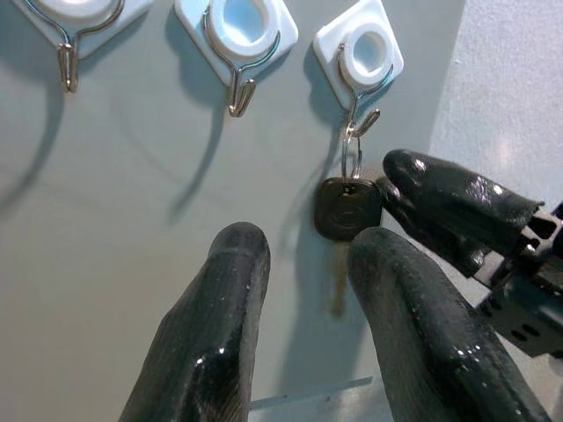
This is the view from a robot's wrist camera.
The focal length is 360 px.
- If the picture were reflected across its vertical centre line, is the hook then to the right or left of the fob?
= right
- Scanning upward from the bottom edge of the image, which of the fob or the hook do you hit last?
= the hook
- If I put my fingers on the left side of the fob, from the camera's view, are they between the fob and the hook?
= yes
